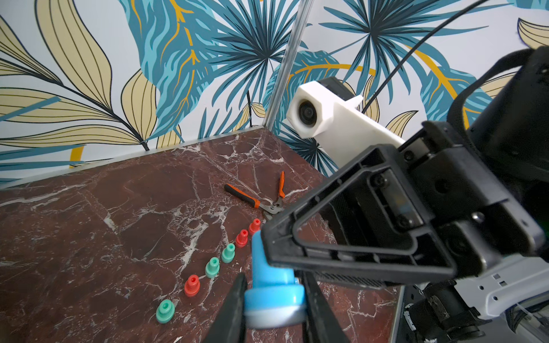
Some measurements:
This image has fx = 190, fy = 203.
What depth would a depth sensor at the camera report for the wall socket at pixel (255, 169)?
I don't see a wall socket.
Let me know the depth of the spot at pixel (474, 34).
approximately 46.9 cm
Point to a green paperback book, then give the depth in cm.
No green paperback book in view, so I can't say.
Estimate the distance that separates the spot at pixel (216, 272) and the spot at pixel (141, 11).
approximately 51.6 cm
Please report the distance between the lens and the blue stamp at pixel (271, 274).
approximately 7.7 cm
